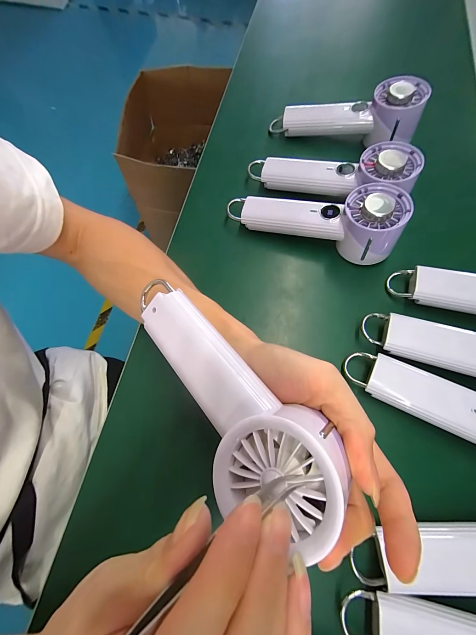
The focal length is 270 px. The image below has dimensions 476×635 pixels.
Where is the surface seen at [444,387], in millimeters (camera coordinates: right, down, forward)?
(183, 62, 238)

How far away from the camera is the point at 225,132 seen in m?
0.42

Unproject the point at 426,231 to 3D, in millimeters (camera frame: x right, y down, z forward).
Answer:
(246, -112, 350)

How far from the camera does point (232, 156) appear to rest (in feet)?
1.34

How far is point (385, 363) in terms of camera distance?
25.2 centimetres

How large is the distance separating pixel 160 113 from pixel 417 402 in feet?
4.31

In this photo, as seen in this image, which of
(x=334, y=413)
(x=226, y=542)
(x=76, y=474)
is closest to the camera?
(x=226, y=542)

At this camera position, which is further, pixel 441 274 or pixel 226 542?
pixel 441 274

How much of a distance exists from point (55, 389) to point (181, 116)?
1143mm

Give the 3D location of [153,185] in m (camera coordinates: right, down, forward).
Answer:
(-0.267, -0.414, 0.843)

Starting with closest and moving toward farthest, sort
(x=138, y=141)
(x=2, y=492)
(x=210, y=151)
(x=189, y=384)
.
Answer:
(x=189, y=384), (x=2, y=492), (x=210, y=151), (x=138, y=141)

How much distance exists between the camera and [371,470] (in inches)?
5.18

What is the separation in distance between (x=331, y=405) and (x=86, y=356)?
1.219 ft

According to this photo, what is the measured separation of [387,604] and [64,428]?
0.35m

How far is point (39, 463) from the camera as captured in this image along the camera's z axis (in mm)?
304

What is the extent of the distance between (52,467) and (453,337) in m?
0.45

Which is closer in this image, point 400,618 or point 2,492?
point 400,618

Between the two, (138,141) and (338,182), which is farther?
(138,141)

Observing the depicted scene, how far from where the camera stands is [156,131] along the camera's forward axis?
3.723 ft

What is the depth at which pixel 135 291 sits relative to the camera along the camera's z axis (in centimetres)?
25.8

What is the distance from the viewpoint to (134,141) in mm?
1158

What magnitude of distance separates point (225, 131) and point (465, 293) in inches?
15.69

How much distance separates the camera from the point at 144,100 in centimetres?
104.5
